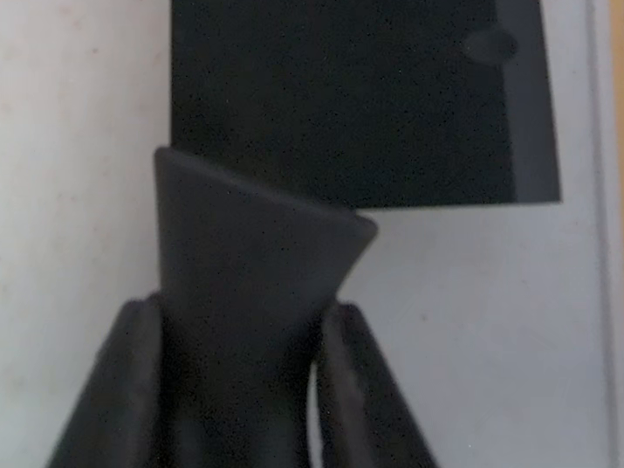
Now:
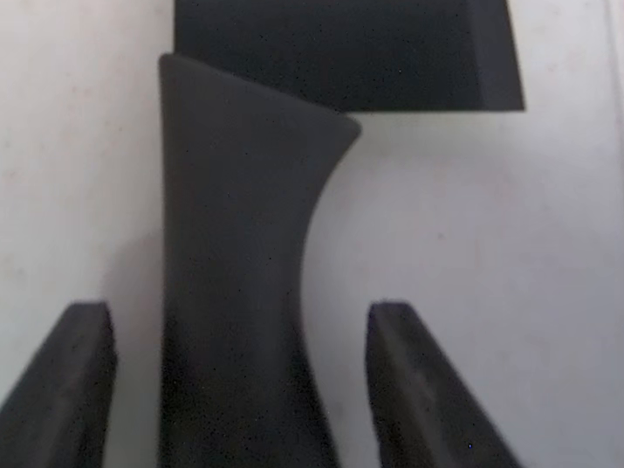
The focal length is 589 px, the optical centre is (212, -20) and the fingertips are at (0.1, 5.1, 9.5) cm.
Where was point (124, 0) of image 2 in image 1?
[106, 98]
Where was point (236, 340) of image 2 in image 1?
[232, 442]
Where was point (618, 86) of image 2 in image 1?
[599, 155]
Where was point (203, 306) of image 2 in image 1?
[202, 420]
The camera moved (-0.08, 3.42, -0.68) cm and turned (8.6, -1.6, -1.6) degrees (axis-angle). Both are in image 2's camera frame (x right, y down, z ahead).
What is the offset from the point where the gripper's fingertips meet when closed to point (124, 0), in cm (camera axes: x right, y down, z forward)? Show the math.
Same point in image 1: (106, 98)
Lens distortion: small
Without the rotation = (106, 98) rotated by (-8.6, 1.6, 1.6) degrees = (114, 190)
Disparity in y = 190 - 0 = 190 px
Pixels from centre = 190 - (-20) = 210 px
Depth = (focal length * move down - pixels from centre * move ahead) / disparity = (589 * 3.42 - 210 * (-0.68)) / 190 = (2014.38 - (-142.8)) / 190 = 2157.18 / 190 = 11.4 cm
Right of the camera = (x - centre x) * depth / focal length = (124 - 212) * 11.4 / 589 = -1.7 cm
Down from the camera = (y - centre y) * depth / focal length = (0 - (-20)) * 11.4 / 589 = 0.4 cm
From the fingertips = (right, down, depth) - fingertips = (-1.7, 0.4, 11.4) - (0.1, 5.1, 9.5) = (-1.8, -4.7, 1.9) cm
Between the fingers? no
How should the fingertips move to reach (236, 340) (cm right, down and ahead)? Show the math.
Same point in image 1: (232, 442)
Lens distortion: small
Without the rotation = (232, 442) rotated by (-8.6, 1.6, 1.6) degrees = (236, 607)
Disparity in y = 607 - 340 = 267 px
Pixels from centre = 607 - (-20) = 627 px
Depth = (focal length * move down - pixels from centre * move ahead) / disparity = (589 * 3.42 - 627 * (-0.68)) / 267 = (2014.38 - (-426.36)) / 267 = 2440.74 / 267 = 9.1 cm
Right of the camera ≈ 0.4 cm
Down from the camera ≈ 5.2 cm
From the fingertips = (right, down, depth) - fingertips = (0.4, 5.2, 9.1) - (0.1, 5.1, 9.5) = (0.3, 0.1, -0.4) cm
Between the fingers? yes
